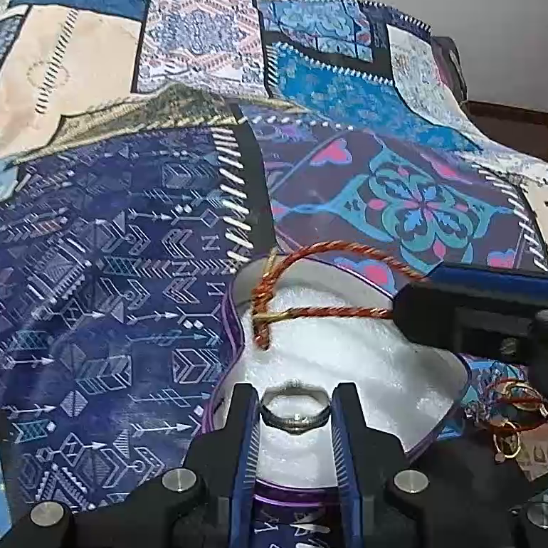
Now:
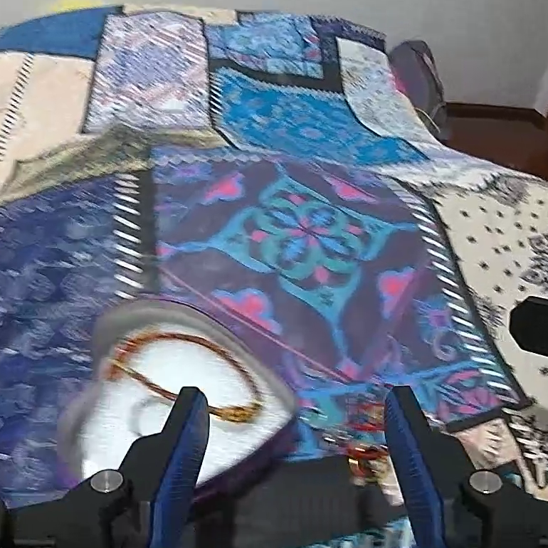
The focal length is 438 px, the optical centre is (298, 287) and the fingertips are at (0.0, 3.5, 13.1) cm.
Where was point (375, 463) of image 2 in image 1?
[512, 438]
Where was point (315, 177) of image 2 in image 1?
[412, 153]
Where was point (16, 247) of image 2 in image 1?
[96, 193]
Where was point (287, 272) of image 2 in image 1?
[407, 244]
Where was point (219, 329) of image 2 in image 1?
[376, 295]
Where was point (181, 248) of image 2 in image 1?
[296, 210]
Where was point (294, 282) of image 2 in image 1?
[415, 254]
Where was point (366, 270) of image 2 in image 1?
[476, 248]
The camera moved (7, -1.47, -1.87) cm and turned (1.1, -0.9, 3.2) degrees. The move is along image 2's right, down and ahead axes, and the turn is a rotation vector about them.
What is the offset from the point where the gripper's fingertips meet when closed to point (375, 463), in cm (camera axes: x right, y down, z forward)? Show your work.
In image 1: (512, 438)
Lens distortion: too large to triangulate
Depth by eye ≈ 19.7 cm
Right of the camera ≈ 3.7 cm
Down from the camera ≈ 8.5 cm
From the fingertips = (right, down, depth) - fingertips = (3.7, 8.5, 19.7) - (0.0, 3.5, 13.1) = (3.7, 5.0, 6.6) cm
Between the fingers? no
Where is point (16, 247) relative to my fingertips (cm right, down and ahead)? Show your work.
In image 1: (96, 193)
Lens distortion: too large to triangulate
Depth by eye ≈ 22.8 cm
Right of the camera ≈ -17.3 cm
Down from the camera ≈ -2.5 cm
From the fingertips = (right, down, depth) - fingertips = (-17.3, -2.5, 22.8) - (0.0, 3.5, 13.1) = (-17.3, -6.0, 9.7) cm
Between the fingers? no
